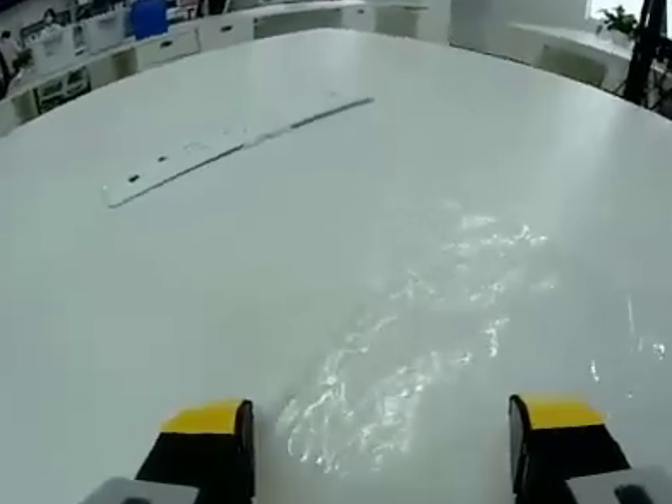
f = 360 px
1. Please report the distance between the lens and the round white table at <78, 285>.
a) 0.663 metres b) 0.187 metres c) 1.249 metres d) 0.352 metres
b
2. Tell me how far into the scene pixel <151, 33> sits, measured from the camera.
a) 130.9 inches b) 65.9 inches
b
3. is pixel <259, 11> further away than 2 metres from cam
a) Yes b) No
a
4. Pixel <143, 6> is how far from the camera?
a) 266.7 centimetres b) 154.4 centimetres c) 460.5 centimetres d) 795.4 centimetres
b
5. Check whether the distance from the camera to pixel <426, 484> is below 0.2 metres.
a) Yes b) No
a
